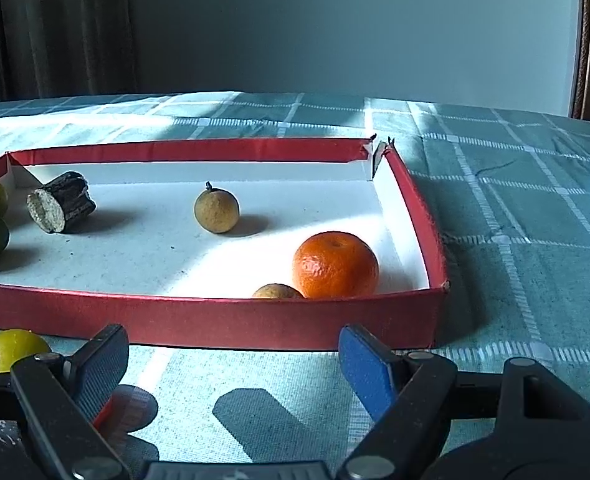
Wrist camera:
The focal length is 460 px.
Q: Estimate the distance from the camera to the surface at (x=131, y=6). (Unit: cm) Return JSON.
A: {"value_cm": 121.6}
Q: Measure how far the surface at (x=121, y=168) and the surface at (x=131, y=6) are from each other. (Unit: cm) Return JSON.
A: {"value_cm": 112.8}
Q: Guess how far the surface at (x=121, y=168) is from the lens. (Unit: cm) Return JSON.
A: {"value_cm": 35.5}
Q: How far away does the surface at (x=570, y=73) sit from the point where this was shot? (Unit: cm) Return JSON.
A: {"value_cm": 85.0}
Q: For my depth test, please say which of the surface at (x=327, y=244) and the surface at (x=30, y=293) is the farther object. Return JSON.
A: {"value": "surface at (x=327, y=244)"}
